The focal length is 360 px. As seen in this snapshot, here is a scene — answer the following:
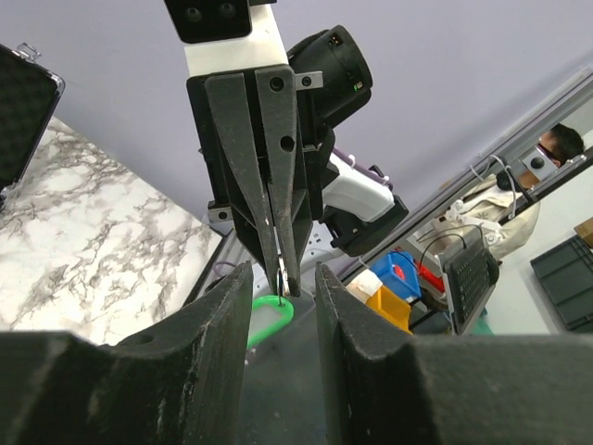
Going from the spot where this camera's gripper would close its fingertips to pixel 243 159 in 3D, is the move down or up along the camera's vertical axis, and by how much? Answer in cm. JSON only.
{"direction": "up", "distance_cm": 5.5}

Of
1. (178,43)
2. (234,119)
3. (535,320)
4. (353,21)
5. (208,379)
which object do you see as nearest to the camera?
(208,379)

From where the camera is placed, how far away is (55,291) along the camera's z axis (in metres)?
0.585

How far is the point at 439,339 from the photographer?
0.108 ft

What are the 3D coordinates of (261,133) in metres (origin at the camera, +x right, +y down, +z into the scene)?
(-0.021, -0.053, 0.204)

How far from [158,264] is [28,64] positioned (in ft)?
1.313

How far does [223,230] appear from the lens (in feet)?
3.097

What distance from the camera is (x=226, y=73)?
8.07 inches

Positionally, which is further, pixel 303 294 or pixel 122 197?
pixel 303 294

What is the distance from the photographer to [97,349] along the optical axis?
0.131ft

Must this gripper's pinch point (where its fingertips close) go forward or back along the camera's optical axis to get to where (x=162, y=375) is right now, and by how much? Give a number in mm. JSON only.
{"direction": "back", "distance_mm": 97}

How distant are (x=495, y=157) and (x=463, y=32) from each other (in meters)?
0.229

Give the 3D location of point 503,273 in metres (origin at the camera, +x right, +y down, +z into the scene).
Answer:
(1.575, 0.361, 2.772)

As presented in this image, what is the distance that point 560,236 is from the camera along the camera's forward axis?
8.290 ft

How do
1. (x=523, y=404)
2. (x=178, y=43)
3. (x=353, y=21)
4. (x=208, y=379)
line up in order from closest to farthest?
(x=523, y=404) → (x=208, y=379) → (x=353, y=21) → (x=178, y=43)

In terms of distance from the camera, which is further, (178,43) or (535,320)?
(535,320)

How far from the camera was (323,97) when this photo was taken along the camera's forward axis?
289mm

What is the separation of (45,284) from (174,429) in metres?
0.651

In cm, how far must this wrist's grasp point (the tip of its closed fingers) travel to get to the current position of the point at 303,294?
85.2

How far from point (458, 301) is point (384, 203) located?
1.095 ft

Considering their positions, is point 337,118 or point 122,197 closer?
point 337,118

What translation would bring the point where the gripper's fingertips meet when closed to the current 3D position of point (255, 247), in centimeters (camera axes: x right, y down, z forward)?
(-2.0, -0.6, 7.1)

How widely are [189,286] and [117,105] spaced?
1.453 feet

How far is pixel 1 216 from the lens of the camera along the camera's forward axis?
1.974 ft

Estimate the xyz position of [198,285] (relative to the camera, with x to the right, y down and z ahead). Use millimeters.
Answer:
(-216, 125, 782)

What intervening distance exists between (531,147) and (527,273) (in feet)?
7.548

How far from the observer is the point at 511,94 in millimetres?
667
